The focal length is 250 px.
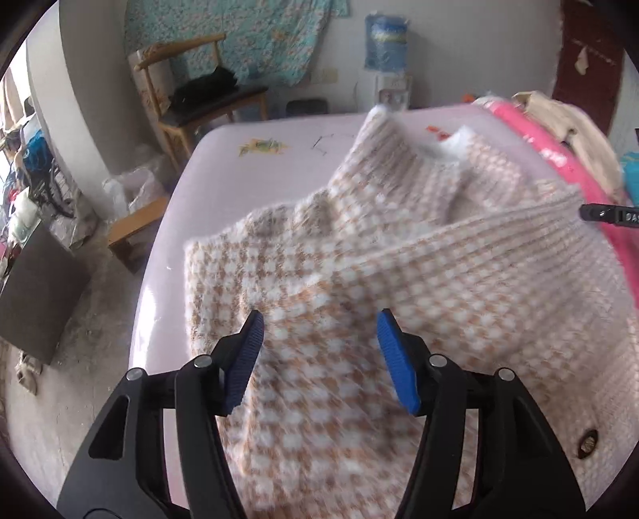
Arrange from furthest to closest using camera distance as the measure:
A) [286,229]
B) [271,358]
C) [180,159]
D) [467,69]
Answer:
[467,69]
[180,159]
[286,229]
[271,358]

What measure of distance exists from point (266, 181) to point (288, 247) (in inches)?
4.99

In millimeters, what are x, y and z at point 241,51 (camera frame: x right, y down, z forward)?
(-471, -1206, 1021)

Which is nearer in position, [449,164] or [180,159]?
[449,164]

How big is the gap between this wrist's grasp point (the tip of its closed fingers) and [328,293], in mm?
15

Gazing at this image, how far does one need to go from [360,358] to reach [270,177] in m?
0.221

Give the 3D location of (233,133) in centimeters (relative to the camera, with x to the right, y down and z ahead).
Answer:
(-14.4, -20.0, 34.9)

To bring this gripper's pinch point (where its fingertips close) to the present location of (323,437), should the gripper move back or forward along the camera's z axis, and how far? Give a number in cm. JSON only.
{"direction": "back", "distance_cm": 3.5}

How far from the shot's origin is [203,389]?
6.1 centimetres

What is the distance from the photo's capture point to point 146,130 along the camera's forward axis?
3.466 feet

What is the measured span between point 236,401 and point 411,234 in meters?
0.158

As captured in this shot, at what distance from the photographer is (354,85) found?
135.5cm

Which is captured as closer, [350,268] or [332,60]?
[350,268]

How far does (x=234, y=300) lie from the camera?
149 millimetres

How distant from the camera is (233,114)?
3.813 ft

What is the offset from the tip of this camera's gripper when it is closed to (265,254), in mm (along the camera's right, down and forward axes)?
(-38, -35, 37)

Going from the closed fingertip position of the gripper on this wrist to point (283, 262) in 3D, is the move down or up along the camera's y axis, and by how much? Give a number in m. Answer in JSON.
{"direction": "up", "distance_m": 0.030}

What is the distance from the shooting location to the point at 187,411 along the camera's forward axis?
0.163 ft

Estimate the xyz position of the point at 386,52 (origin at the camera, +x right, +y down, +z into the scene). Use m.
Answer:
(0.374, -1.160, 1.016)

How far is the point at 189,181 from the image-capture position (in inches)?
10.89

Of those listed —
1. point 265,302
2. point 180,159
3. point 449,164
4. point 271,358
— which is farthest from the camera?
point 180,159

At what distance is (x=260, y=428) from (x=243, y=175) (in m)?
0.259

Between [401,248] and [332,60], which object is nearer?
[401,248]

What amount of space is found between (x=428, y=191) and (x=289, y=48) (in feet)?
4.906

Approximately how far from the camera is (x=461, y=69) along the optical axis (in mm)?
1238

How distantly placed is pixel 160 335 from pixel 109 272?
1035 millimetres

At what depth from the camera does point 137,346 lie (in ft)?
0.482
